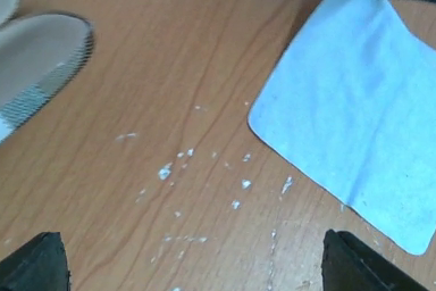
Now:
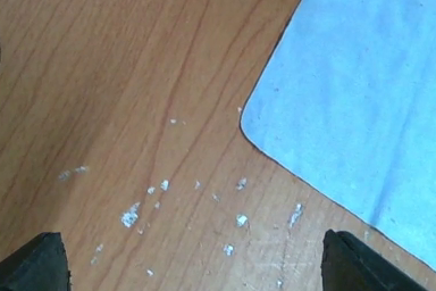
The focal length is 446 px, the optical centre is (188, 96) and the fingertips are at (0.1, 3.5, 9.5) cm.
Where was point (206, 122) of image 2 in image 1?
[221, 110]
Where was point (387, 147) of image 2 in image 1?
[361, 147]
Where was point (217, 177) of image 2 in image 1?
[228, 151]
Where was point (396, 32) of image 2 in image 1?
[371, 61]
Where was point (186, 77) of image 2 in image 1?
[208, 77]
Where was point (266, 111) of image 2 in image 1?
[267, 112]
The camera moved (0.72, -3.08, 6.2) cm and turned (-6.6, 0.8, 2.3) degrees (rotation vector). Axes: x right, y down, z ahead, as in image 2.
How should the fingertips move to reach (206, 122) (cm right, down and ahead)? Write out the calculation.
Match in image 1: (221, 110)
Lens distortion: small
Corrected for the turn = (221, 110) rotated by (6.6, -0.8, -2.3) degrees = (214, 57)
Disparity in y = 57 - 122 = -65 px
Pixels from centre = 57 - 96 = -39 px
Depth = (focal length * move down - pixels from centre * move ahead) / disparity = (446 * (-3.08) - (-39) * 6.2) / (-65) = (-1373.68 - (-241.8)) / (-65) = -1131.88 / (-65) = 17.4 cm
Right of the camera = (x - centre x) * depth / focal length = (206 - 188) * 17.4 / 446 = 0.7 cm
Down from the camera = (y - centre y) * depth / focal length = (122 - 96) * 17.4 / 446 = 1.0 cm
Offset = (right, down, depth) - fingertips = (0.7, 1.0, 17.4) - (0.1, 3.5, 9.5) = (0.6, -2.5, 7.9) cm
Between the fingers? no
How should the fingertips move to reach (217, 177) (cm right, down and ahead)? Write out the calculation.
Match in image 1: (228, 151)
Lens distortion: small
Corrected for the turn = (228, 151) rotated by (6.6, -0.8, -2.3) degrees = (223, 98)
Disparity in y = 98 - 177 = -79 px
Pixels from centre = 98 - 96 = 2 px
Depth = (focal length * move down - pixels from centre * move ahead) / disparity = (446 * (-3.08) - 2 * 6.2) / (-79) = (-1373.68 - 12.4) / (-79) = -1386.08 / (-79) = 17.5 cm
Right of the camera = (x - centre x) * depth / focal length = (217 - 188) * 17.5 / 446 = 1.1 cm
Down from the camera = (y - centre y) * depth / focal length = (177 - 96) * 17.5 / 446 = 3.2 cm
Offset = (right, down, depth) - fingertips = (1.1, 3.2, 17.5) - (0.1, 3.5, 9.5) = (1.0, -0.3, 8.0) cm
Between the fingers? no
